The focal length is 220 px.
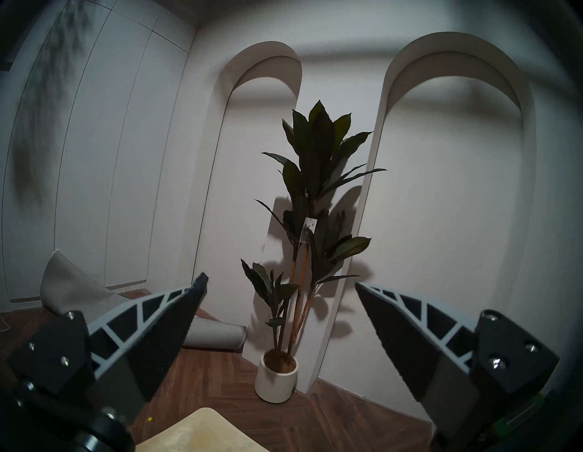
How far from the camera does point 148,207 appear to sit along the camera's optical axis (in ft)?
6.122

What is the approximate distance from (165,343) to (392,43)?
60.61 inches

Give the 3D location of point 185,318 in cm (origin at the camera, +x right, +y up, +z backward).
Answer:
(-4.3, -4.0, -9.1)

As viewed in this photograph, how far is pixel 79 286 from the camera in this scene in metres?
1.278

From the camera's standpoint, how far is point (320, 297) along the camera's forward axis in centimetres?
120.1

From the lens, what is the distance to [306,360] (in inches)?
48.43

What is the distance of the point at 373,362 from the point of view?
1.227 meters

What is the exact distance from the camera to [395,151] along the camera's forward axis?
1.216 m

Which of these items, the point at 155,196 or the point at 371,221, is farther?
the point at 155,196

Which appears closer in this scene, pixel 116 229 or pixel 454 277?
pixel 454 277

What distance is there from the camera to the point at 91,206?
143.9 cm

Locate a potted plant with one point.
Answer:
(310,201)

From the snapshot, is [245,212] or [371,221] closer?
[371,221]

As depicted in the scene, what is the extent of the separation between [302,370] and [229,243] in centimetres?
104.3

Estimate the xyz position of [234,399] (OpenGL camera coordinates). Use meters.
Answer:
(-0.275, -0.933, -1.066)

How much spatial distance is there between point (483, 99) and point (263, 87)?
4.865ft

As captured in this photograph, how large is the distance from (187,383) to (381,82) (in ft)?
6.315

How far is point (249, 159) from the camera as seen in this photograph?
1.691 meters
